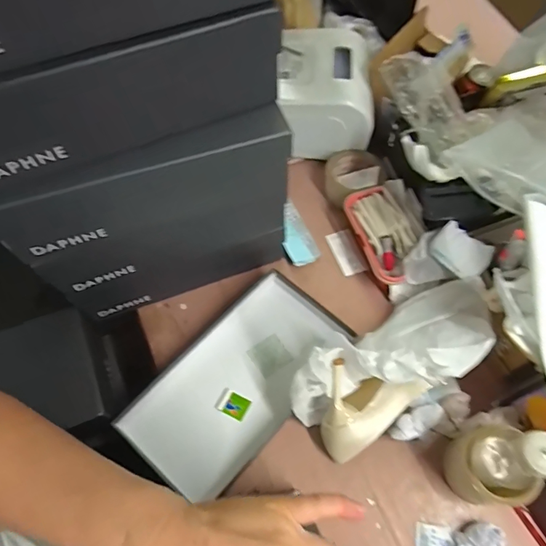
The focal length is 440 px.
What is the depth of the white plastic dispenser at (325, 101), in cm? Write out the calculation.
Edge pixels: (325, 28), (325, 159)
Real span ≈ 22.1 cm
Span in the image = 159 − 28 = 131 px
Distance = focal length × real span / span in the image = 440 × 22.1 / 131 = 74.2 cm
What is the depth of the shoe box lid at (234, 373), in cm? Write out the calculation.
Edge pixels: (317, 302), (154, 471)
Real span ≈ 32.3 cm
Span in the image = √((317 − 154)² + (471 − 302)²) = 235 px
Distance = focal length × real span / span in the image = 440 × 32.3 / 235 = 60.5 cm
